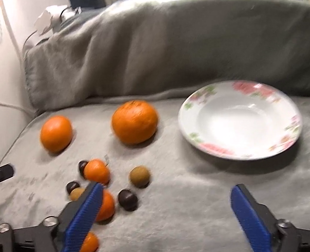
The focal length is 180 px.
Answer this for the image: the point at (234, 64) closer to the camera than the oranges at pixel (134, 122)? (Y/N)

N

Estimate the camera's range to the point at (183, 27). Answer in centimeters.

Around 26.7 cm

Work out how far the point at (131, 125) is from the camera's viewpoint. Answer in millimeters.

Around 253 mm

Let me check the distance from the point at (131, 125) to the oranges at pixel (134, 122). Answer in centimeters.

Around 0.6 cm

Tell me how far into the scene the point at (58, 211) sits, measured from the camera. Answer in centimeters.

Around 20.6 cm

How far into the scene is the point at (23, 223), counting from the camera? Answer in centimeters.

Around 19.7 cm

